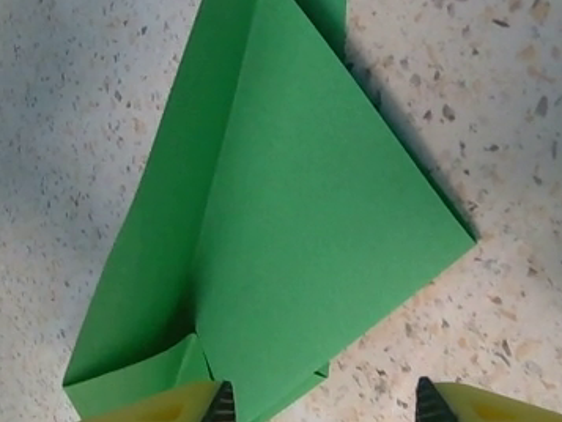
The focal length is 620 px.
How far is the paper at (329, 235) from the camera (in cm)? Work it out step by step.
Real size ≈ 6.9 cm
Edge pixels: (146, 168), (437, 275)
Size in pixels = sqrt((437 - 146)^2 + (275 - 168)^2) = 310 px
Depth = focal length * real size / size in pixels = 620 * 6.9 / 310 = 13.8 cm
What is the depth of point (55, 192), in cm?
26.0
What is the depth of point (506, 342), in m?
0.118
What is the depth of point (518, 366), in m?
0.116
